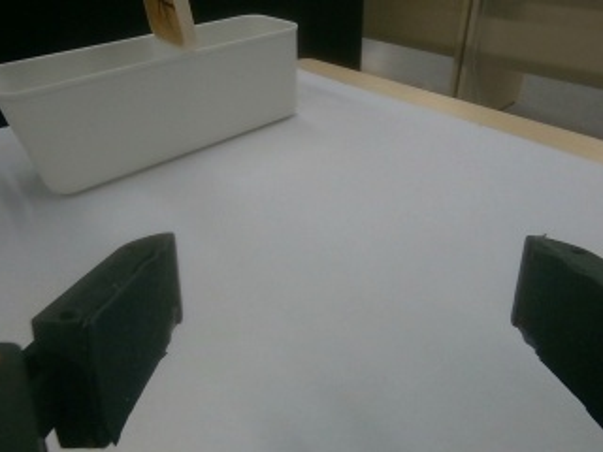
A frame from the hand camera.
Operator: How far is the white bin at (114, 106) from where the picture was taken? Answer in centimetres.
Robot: 33.6 centimetres
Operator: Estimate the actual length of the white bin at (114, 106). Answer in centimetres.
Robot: 25.6 centimetres
